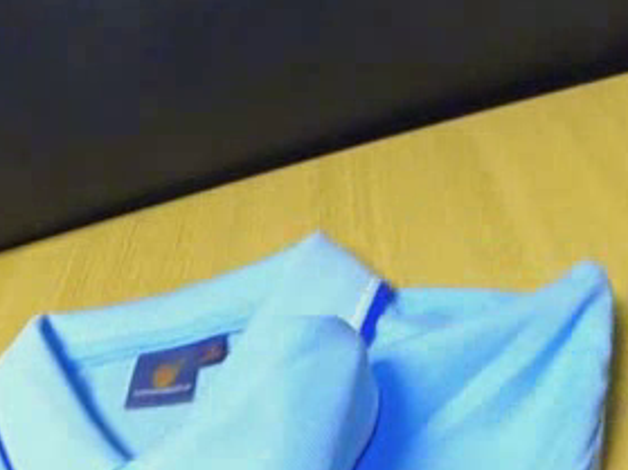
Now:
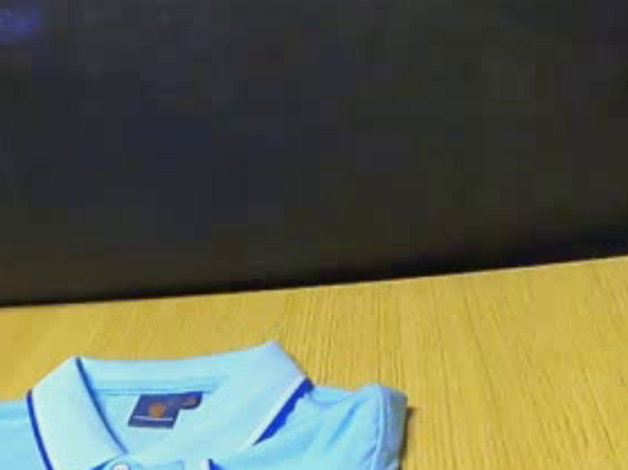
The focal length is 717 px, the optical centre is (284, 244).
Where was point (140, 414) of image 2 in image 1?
[142, 387]
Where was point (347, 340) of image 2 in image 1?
[423, 213]
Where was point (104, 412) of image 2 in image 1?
[89, 394]
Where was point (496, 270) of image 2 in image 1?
[601, 86]
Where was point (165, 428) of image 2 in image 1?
[183, 403]
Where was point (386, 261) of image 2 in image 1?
[448, 98]
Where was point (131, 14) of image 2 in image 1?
out of view
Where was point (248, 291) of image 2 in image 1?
[267, 175]
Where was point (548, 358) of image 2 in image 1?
out of view
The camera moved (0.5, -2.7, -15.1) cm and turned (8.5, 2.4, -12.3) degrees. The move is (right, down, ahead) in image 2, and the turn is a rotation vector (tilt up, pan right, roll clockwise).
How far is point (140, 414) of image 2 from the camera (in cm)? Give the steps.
In image 1: (142, 387)
Lens distortion: too large to triangulate
Depth ~ 39.3 cm
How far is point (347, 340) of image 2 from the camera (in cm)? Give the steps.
In image 1: (423, 213)
Lens distortion: too large to triangulate
Depth ~ 44.3 cm
